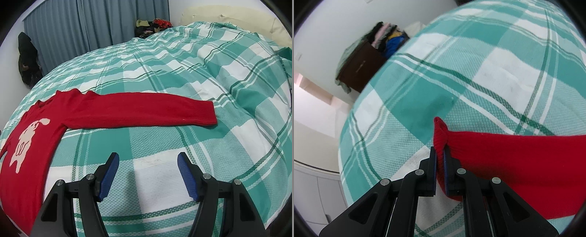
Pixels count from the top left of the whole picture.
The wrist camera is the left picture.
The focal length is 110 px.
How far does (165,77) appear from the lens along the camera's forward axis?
301 millimetres

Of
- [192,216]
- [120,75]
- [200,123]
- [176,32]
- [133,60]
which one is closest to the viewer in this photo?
[192,216]

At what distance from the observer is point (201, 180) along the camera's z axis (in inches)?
2.75

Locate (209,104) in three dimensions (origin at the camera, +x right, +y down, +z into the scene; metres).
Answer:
(0.128, -0.043, 0.205)

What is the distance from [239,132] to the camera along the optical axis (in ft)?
0.492

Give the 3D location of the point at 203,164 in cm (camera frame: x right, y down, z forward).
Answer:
(7.6, 5.3, 13.2)

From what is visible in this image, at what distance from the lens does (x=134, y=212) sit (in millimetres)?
99

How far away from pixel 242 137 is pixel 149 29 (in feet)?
7.343

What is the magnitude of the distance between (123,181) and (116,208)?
3.7 cm

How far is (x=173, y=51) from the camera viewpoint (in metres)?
0.480

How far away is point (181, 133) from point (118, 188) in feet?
0.400

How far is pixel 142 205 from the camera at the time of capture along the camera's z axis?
104 millimetres

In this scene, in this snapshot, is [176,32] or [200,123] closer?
[200,123]

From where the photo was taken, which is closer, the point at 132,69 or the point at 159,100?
the point at 159,100

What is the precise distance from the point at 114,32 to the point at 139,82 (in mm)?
2049

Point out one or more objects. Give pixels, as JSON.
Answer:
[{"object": "small red sweater", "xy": [42, 127]}, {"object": "cream headboard", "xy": [227, 16]}]

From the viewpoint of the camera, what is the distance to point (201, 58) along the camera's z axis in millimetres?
336

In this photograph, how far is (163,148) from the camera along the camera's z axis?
0.507 feet
